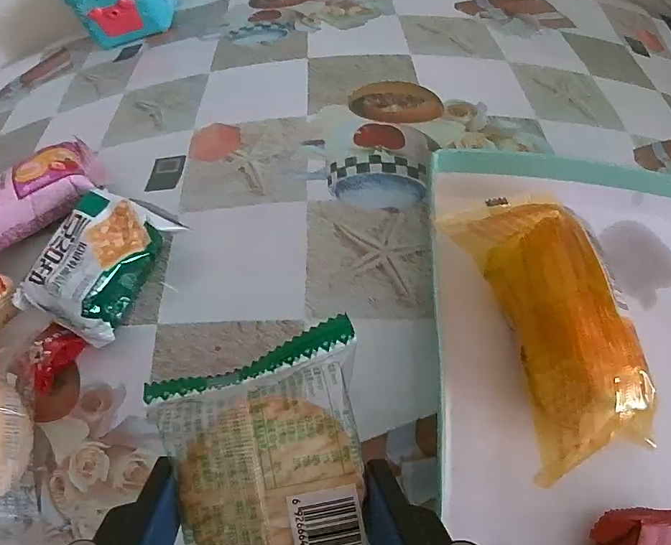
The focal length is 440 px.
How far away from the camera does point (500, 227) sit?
14.9 cm

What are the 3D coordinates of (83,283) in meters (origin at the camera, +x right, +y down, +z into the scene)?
(-0.106, 0.001, 0.166)

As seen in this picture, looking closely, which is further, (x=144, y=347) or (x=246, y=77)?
(x=246, y=77)

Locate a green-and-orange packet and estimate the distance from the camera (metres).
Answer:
[94,270], 0.169 metres

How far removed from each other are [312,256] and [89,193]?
0.376ft

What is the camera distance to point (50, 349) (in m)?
0.166

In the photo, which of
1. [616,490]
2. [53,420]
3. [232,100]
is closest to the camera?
[616,490]

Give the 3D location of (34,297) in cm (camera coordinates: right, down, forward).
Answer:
(-13.9, 0.7, 17.2)

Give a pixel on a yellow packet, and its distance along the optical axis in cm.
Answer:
(561, 334), 13.0 cm

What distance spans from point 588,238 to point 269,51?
0.237m

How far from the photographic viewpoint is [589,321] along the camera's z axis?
0.126 meters

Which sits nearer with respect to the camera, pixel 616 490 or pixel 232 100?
pixel 616 490

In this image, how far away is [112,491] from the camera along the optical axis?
14.9 centimetres

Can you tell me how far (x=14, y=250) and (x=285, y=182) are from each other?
0.550 ft

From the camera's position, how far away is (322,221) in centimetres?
20.4

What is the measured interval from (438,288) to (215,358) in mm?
94

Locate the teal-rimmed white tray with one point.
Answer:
(445, 306)

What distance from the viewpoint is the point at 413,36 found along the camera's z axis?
10.89 inches

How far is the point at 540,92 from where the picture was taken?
243 millimetres

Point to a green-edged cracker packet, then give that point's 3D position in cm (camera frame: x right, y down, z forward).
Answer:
(270, 464), at (-1.5, 4.7, 10.0)

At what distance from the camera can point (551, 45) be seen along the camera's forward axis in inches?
10.69
